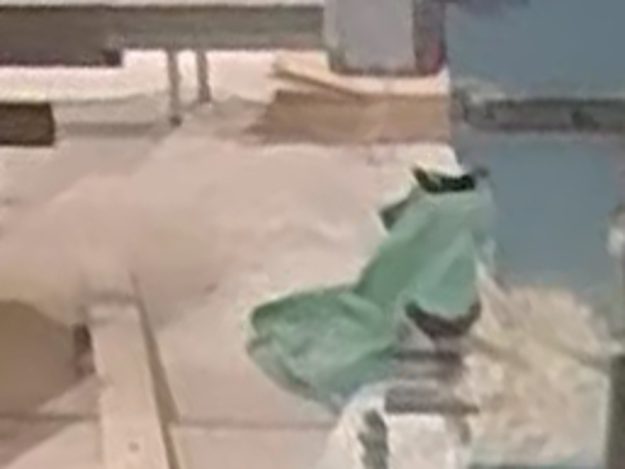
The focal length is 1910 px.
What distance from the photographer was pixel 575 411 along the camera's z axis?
172.0 centimetres

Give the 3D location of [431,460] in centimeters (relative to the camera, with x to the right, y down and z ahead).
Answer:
(10.8, 20.4, 173.3)

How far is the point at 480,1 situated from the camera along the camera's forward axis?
5.923ft

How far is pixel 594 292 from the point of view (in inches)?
67.62

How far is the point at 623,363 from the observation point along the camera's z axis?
1.738 m

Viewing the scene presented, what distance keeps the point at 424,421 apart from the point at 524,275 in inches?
6.47

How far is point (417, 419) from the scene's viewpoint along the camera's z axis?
5.677ft

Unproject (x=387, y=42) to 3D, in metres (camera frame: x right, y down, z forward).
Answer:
(0.071, -0.181, 1.793)

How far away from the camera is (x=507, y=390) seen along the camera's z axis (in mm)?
1718

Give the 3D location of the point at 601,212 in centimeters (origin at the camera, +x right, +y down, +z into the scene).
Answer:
(26.5, -2.0, 174.4)

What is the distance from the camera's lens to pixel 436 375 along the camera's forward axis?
1739mm

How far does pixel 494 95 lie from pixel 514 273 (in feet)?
0.559

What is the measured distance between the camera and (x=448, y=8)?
5.949 ft

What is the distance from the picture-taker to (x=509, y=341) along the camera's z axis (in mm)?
1730
